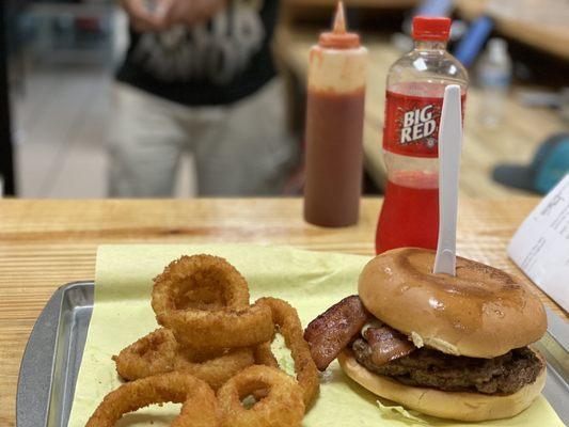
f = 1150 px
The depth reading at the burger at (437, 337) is 29 in.
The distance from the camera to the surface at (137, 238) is 39 in.
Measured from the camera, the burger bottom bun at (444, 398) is 29 in away.
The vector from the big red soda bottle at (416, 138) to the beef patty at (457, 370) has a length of 8 in.
